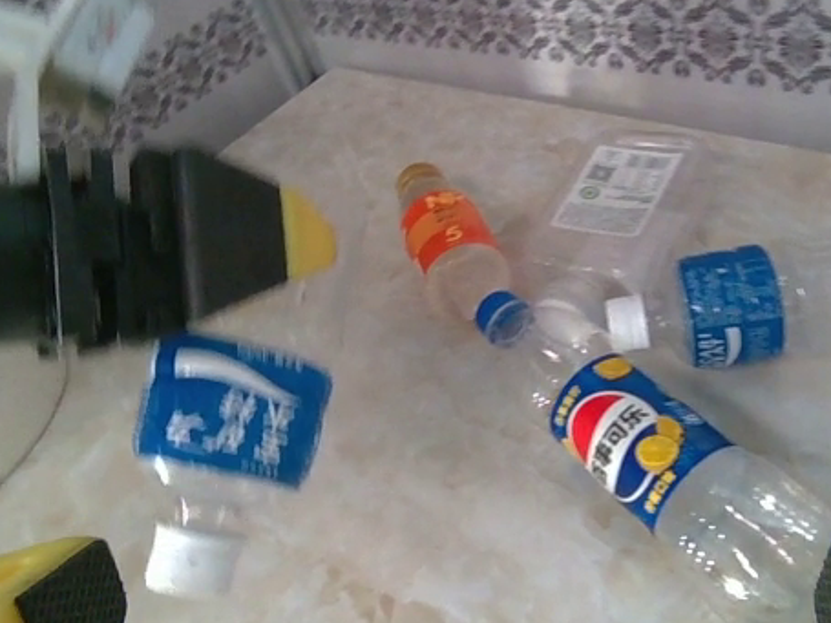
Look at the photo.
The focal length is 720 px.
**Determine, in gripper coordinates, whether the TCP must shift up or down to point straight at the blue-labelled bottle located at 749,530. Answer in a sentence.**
It's down.

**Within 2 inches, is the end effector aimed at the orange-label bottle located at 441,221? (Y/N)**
N

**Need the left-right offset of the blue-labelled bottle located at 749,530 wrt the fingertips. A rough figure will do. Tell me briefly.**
About 5 inches to the right, I think.

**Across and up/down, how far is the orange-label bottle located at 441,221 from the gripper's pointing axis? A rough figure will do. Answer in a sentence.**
It's 1 inch to the left and 3 inches down.

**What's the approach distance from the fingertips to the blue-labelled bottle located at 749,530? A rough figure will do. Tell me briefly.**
About 6 inches, forward only.

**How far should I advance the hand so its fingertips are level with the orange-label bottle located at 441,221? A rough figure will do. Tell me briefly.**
Roughly 15 inches ahead of the tips.

